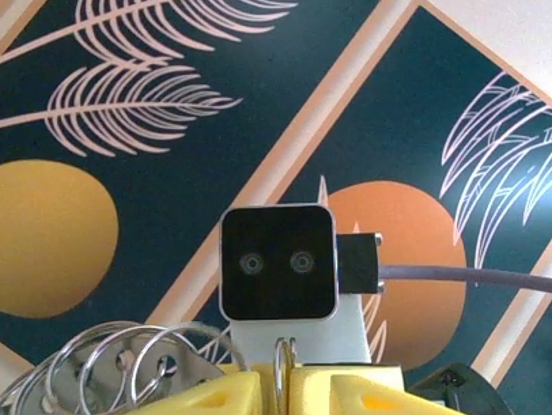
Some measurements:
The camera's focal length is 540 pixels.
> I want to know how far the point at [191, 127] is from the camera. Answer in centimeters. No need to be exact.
~63 cm
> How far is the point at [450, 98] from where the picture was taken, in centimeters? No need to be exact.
~66 cm
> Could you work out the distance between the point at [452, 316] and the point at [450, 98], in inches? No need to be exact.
~10 in
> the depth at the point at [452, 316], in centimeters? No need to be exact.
~65 cm
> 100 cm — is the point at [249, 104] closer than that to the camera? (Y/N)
Y
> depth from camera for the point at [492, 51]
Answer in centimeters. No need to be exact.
~67 cm
